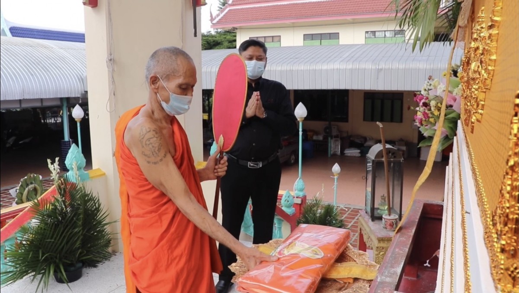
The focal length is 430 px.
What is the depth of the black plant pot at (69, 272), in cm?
294.9
